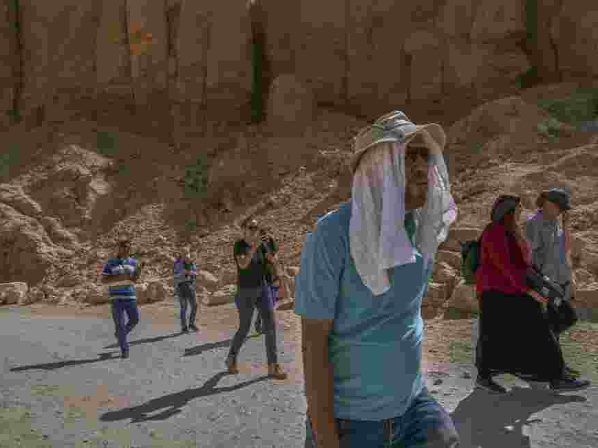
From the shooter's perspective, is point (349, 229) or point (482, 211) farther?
point (482, 211)

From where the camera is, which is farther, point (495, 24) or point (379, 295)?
point (495, 24)

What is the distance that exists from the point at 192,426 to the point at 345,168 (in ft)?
43.6

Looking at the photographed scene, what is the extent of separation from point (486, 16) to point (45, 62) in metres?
15.3

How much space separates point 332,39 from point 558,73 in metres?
6.81

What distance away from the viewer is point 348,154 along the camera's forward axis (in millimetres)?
18664

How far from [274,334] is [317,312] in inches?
176

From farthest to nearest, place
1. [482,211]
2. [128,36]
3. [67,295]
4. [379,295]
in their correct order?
[128,36] > [67,295] > [482,211] > [379,295]

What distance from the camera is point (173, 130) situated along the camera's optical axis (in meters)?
22.8

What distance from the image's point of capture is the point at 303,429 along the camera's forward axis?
194 inches

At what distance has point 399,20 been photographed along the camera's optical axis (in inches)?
807

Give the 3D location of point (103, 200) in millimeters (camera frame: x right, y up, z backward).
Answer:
(-5835, 709, -20280)

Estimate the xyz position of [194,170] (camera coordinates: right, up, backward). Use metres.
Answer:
(-3.19, 1.63, -20.73)

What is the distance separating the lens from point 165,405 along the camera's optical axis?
18.8ft

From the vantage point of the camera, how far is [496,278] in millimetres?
5122

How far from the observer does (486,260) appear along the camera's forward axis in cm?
515

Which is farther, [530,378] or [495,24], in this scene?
[495,24]

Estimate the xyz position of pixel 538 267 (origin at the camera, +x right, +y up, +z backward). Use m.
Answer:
(1.99, -0.36, -5.66)

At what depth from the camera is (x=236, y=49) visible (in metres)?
21.6

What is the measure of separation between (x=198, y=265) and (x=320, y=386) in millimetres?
14114

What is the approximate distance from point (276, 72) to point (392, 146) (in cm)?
2081

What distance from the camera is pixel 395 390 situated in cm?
227

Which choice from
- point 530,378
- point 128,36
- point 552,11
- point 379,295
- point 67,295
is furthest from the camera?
point 128,36
